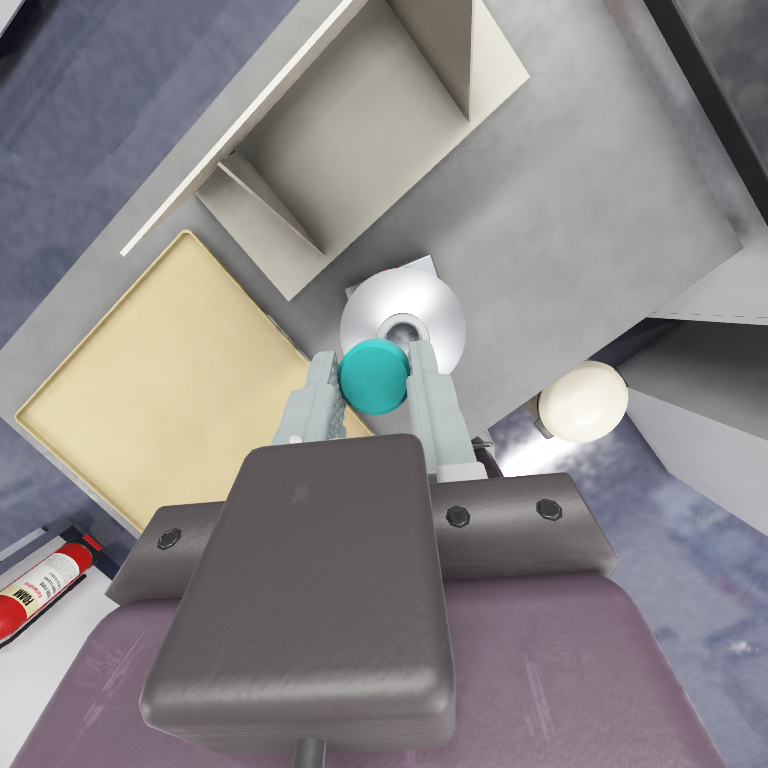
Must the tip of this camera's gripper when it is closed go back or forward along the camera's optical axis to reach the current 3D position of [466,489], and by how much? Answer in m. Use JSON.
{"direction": "back", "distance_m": 0.088}

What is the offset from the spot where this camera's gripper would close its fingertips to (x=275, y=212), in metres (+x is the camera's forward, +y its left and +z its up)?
(0.184, 0.109, 0.172)

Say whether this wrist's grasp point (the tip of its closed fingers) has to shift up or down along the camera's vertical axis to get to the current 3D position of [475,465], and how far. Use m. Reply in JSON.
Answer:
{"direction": "down", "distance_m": 0.028}

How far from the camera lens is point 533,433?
1.359 metres

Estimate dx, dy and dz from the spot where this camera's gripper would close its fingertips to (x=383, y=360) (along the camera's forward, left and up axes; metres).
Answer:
(-0.015, -0.004, 0.004)

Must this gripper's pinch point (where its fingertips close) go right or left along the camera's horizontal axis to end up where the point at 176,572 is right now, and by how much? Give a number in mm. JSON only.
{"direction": "left", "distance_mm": 36}

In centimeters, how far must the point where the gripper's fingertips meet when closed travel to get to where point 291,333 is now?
37.6

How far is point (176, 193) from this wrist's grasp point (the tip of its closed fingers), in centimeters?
18.7

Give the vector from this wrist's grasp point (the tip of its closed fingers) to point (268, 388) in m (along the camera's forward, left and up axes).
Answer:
(0.363, 0.179, -0.013)

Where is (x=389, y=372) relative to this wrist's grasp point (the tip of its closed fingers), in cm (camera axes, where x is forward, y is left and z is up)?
(-1.4, -0.6, -0.1)

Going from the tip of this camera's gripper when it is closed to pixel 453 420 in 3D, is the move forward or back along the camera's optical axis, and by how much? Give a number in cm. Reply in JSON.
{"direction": "back", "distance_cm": 5.6}

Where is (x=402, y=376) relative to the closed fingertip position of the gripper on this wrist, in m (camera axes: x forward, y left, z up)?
(-0.013, -0.012, -0.003)

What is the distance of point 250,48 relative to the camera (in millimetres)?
1082

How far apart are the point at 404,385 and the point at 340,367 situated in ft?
0.097

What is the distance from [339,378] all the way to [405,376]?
0.030m

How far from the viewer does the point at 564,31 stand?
39.5 cm

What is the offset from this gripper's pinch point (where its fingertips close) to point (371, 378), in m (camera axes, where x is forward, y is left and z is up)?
(-0.013, 0.002, -0.004)

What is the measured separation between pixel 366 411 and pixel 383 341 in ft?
0.107

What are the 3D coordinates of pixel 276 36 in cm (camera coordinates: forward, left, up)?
(41.0, 13.4, 43.5)

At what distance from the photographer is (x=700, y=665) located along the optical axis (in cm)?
160.8
